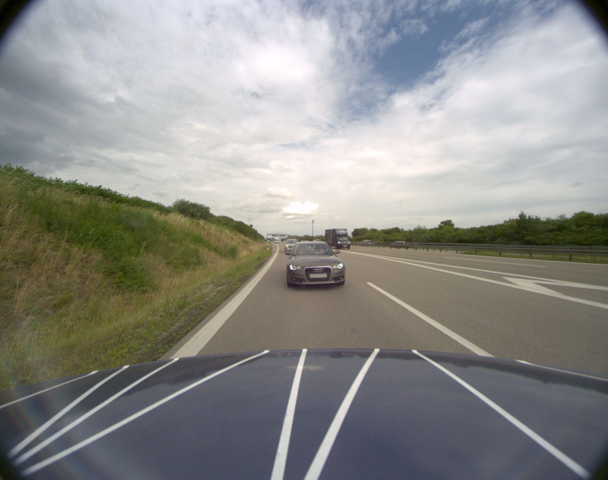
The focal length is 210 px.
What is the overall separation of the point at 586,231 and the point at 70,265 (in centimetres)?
4652

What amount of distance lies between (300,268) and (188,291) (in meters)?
4.43

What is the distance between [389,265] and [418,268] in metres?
1.85

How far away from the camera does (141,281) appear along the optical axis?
7714mm

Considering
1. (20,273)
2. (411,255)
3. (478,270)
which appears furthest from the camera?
(411,255)

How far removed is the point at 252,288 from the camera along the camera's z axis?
7.72 metres

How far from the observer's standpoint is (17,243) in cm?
617

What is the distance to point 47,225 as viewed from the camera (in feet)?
25.0

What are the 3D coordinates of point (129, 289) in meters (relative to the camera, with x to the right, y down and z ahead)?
(-6.00, 1.61, 7.27)

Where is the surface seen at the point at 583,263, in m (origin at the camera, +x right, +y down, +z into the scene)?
(15.75, 1.22, 12.10)

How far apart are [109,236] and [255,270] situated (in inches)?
260

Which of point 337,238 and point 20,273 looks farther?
point 337,238

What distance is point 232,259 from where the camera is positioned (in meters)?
19.0

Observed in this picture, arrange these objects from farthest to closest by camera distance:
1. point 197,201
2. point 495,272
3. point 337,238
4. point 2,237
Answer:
point 197,201 > point 337,238 > point 495,272 > point 2,237

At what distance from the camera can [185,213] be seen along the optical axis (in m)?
45.9

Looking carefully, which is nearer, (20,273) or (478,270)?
(20,273)

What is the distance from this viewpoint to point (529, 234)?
3107 centimetres

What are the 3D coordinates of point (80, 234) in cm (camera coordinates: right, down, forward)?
(-835, -27, 793)

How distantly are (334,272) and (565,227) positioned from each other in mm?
40917

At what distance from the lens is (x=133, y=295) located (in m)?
7.28

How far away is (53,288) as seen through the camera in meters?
5.83

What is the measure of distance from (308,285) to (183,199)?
51829 mm

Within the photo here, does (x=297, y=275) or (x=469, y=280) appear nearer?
(x=297, y=275)
